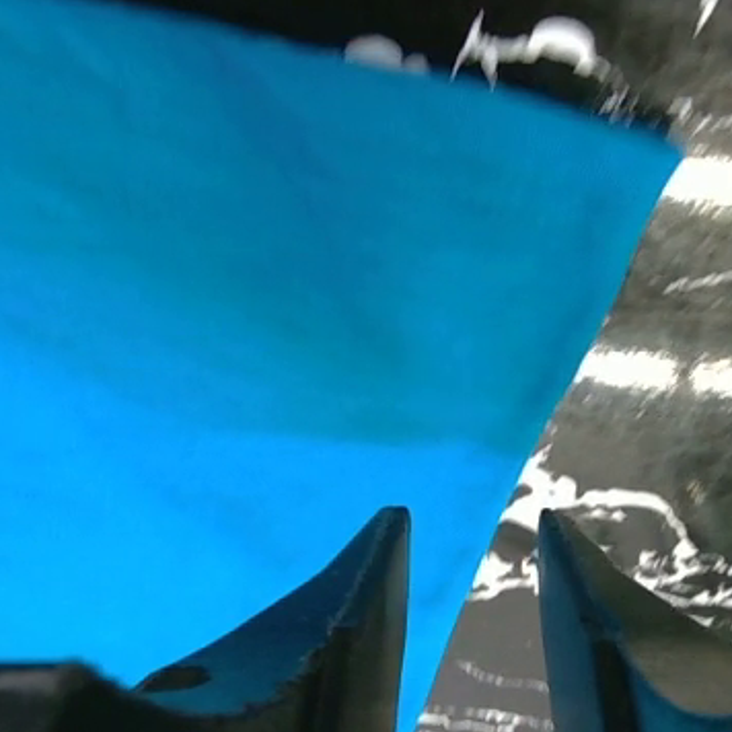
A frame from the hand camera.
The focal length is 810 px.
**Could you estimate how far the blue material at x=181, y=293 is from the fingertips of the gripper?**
The fingertips are 0.068 metres from the blue material at x=181, y=293.

